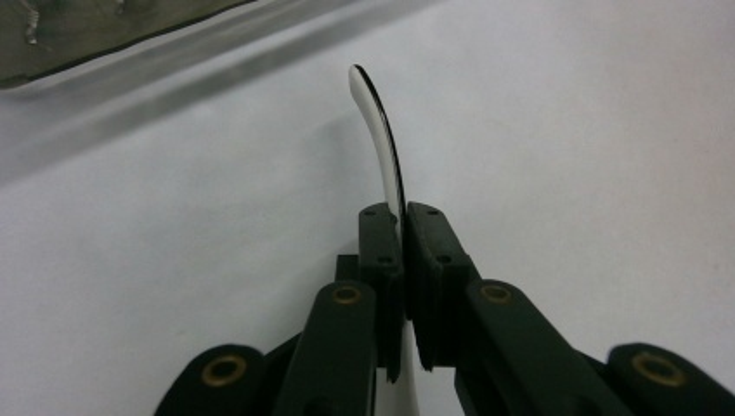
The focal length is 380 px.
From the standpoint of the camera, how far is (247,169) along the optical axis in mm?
120

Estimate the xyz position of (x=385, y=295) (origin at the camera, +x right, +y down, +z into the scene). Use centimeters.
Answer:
(0.4, 1.7, 7.5)

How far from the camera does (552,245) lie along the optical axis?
14.2 centimetres

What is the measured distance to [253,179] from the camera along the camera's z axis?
12.0 centimetres

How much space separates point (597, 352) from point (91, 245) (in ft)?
0.577

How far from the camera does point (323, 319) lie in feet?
0.208

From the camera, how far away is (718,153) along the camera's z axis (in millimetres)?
166

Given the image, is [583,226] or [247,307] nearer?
[247,307]

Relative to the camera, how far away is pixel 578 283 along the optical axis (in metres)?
0.143

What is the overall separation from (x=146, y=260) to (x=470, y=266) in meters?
0.093

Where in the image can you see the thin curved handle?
[378, 144]

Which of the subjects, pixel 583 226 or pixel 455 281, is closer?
pixel 455 281

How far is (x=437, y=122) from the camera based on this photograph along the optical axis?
13.7cm

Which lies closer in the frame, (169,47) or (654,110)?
(169,47)

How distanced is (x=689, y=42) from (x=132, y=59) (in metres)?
0.226

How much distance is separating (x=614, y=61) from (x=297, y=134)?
0.138 m

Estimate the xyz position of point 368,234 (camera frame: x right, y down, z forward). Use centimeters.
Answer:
(0.0, 0.6, 8.8)

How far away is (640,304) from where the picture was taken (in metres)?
0.149
